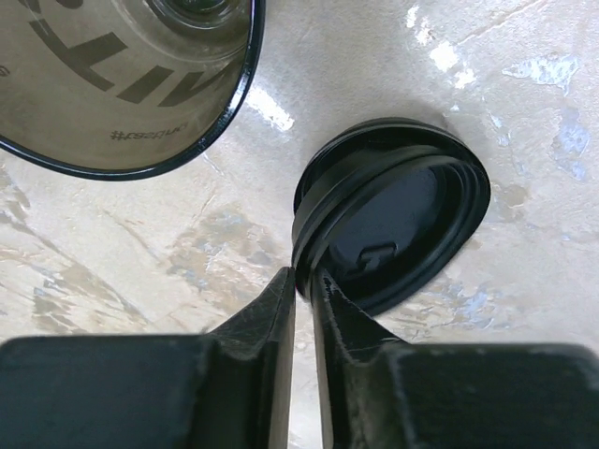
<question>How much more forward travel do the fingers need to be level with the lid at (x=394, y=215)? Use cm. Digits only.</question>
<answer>3.8</answer>
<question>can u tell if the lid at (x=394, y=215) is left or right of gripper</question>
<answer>right</answer>
